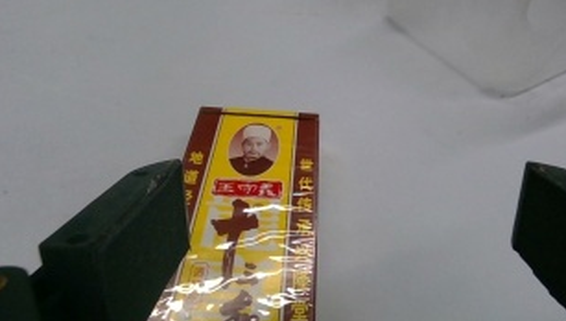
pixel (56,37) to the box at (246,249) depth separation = 15 cm
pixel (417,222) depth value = 19 cm
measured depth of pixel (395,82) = 26 cm
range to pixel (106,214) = 7 cm
